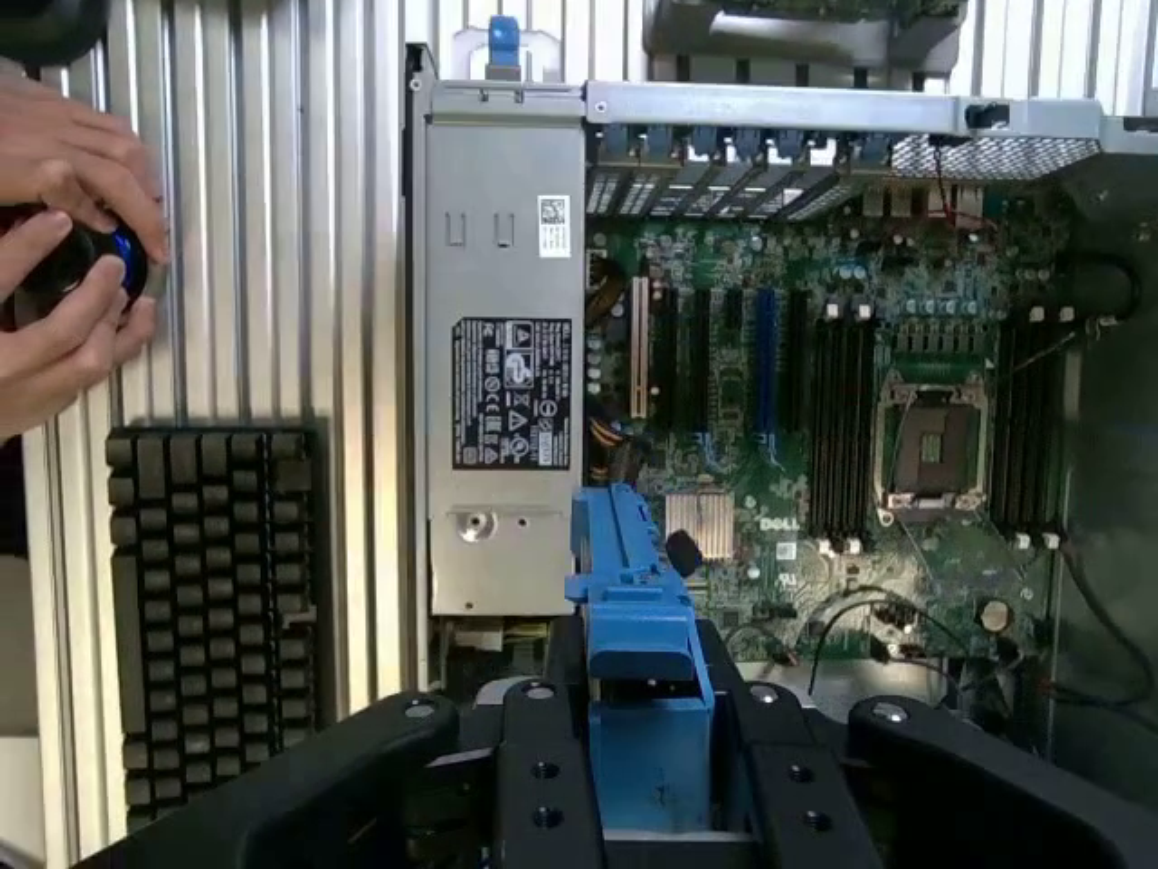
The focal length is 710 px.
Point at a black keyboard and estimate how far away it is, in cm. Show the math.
Location: (214, 506)
Edge pixels: (117, 629), (316, 620)
Size in pixels = √((316 - 117)² + (629 - 620)²) = 199 px
Real size ≈ 11.9 cm
Depth = focal length × real size / size in pixels = 710 × 11.9 / 199 = 42.5 cm
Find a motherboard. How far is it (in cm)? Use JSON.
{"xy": [822, 397], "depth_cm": 46.2}
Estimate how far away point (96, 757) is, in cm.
47.0
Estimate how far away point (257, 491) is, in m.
0.435
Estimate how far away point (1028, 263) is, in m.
0.468
